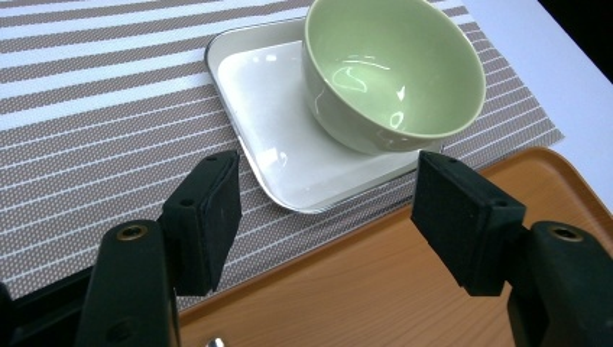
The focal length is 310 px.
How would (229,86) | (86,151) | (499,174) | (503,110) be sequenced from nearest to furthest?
(86,151) → (229,86) → (499,174) → (503,110)

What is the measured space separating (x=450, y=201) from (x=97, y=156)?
19.3cm

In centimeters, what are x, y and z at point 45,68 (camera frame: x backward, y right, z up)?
(-20.2, -17.0, 6.8)

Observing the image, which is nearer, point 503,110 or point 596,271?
point 596,271

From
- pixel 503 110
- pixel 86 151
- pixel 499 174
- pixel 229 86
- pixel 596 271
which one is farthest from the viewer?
pixel 503 110

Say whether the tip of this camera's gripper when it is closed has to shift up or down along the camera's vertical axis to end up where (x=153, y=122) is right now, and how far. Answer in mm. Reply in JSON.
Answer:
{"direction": "up", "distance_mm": 36}

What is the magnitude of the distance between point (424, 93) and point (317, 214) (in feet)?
0.417

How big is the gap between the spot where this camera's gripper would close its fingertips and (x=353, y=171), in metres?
0.116

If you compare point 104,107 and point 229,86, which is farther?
point 229,86

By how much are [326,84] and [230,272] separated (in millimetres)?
120

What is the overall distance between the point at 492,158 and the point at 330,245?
0.571 feet

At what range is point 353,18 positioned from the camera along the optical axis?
0.222m

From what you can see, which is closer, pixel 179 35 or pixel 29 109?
pixel 29 109

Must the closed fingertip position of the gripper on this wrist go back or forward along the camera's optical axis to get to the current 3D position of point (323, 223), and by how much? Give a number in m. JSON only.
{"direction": "forward", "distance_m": 0.096}

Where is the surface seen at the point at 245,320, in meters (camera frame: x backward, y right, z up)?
(-0.168, -0.033, -0.079)

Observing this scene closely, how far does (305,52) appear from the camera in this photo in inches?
6.96

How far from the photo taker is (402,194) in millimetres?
232

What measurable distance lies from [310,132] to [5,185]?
7.07 inches

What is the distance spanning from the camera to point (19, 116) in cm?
18.4

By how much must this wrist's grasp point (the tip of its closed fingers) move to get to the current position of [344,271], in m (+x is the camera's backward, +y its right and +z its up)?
(-0.081, 0.014, -0.058)

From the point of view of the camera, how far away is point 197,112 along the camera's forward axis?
21.9 centimetres

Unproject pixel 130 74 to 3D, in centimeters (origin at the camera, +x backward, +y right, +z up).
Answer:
(-21.8, -12.3, 6.9)

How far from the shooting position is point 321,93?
179mm

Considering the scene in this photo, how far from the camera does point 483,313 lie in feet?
0.671

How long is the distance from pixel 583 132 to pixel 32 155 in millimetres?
455

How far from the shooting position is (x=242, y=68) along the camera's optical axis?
0.784ft

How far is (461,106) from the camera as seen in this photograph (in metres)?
0.205
